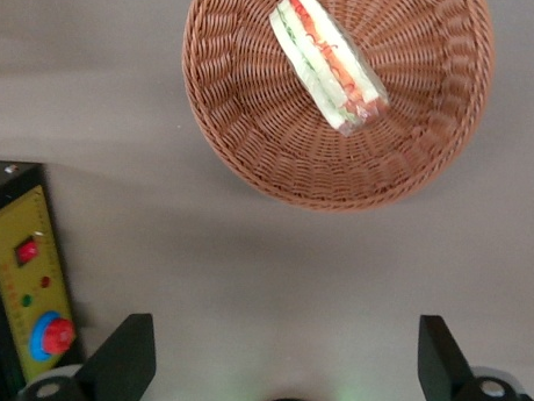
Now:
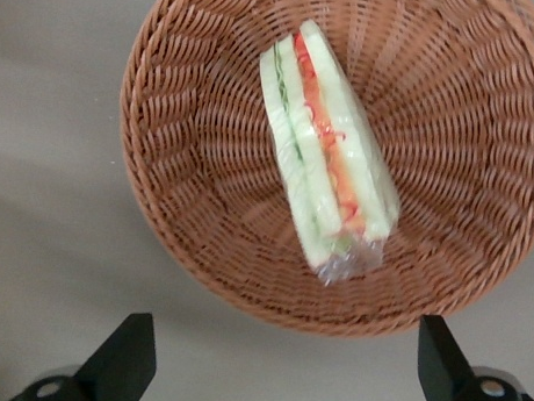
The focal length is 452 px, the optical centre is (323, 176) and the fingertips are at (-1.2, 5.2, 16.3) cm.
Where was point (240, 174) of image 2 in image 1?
[273, 109]
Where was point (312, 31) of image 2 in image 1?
out of view
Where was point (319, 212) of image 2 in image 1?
[331, 94]
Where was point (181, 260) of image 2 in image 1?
[246, 177]
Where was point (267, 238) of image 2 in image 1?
[302, 154]
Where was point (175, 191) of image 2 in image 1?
[230, 129]
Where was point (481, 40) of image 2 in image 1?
out of view
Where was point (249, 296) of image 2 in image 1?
[298, 194]
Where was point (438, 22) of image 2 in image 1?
out of view
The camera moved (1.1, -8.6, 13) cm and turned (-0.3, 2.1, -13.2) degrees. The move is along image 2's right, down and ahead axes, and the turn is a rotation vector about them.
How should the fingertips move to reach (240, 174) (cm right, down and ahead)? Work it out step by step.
Match in image 1: (273, 109)
Lens distortion: small
With the camera's turn undone = (273, 109) rotated by (0.3, -2.1, 13.2) degrees = (273, 95)
Shift in y = 95 - 174 = -79 px
Pixels from centre = 95 - 176 = -81 px
Depth = (focal length * move down - pixels from centre * move ahead) / shift = (452 * (-8.6) - (-81) * 13) / (-79) = (-3887.2 - (-1053)) / (-79) = -2834.2 / (-79) = 35.9 cm
Right of the camera = (x - centre x) * depth / focal length = (240 - 323) * 35.9 / 452 = -6.6 cm
Down from the camera = (y - centre y) * depth / focal length = (174 - 176) * 35.9 / 452 = -0.2 cm
From the fingertips = (right, down, depth) - fingertips = (-6.6, -0.2, 35.9) - (-1.2, 5.2, 16.3) = (-5.4, -5.4, 19.6) cm
Between the fingers? no
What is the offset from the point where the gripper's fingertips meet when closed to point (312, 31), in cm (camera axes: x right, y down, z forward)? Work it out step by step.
Match in image 1: out of view, so can't triangulate
Estimated depth ≈ 28.0 cm
Right of the camera = (x - centre x) * depth / focal length = (312 - 323) * 28.0 / 452 = -0.7 cm
Down from the camera = (y - centre y) * depth / focal length = (31 - 176) * 28.0 / 452 = -9.0 cm
From the fingertips = (right, down, depth) - fingertips = (-0.7, -9.0, 28.0) - (-1.2, 5.2, 16.3) = (0.5, -14.2, 11.7) cm
Between the fingers? no
